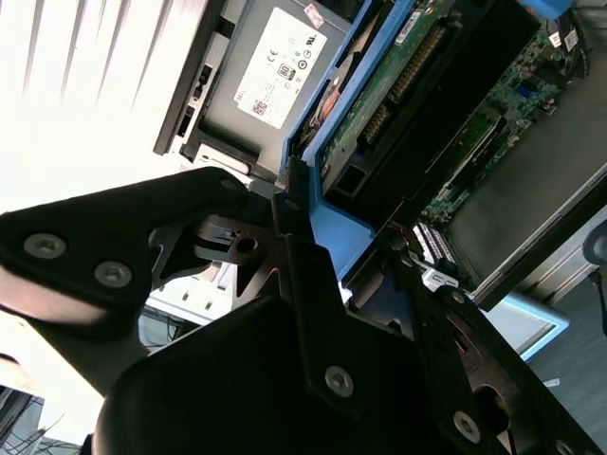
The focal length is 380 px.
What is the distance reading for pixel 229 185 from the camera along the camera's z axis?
4.25 inches

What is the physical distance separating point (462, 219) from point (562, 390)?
215.1 cm

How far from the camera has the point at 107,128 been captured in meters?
0.462

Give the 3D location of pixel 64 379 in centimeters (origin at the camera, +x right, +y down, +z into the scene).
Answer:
(-4.1, 2.6, 6.3)

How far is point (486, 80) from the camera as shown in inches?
4.47

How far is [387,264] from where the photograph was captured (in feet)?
0.401

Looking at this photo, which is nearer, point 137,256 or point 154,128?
point 137,256

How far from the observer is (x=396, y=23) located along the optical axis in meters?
0.136

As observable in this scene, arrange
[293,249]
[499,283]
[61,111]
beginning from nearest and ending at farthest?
[293,249] → [499,283] → [61,111]

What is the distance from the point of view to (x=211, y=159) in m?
0.305

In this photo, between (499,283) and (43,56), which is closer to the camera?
(499,283)

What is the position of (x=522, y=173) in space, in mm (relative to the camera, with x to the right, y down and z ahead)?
(250, -58, 423)

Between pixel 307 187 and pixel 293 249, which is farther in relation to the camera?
pixel 307 187

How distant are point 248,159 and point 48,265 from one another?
253 millimetres

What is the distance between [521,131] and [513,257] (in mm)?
180

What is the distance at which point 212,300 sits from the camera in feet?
2.002

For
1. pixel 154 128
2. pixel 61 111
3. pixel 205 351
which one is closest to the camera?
pixel 205 351

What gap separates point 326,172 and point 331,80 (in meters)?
0.092

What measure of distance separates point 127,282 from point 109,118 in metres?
0.460

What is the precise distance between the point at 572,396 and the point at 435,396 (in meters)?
2.619

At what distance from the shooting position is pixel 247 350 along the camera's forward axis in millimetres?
69

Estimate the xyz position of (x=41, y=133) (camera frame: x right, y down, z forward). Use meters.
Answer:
(-0.328, -0.115, 0.466)

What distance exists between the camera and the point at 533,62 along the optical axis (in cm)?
40.4
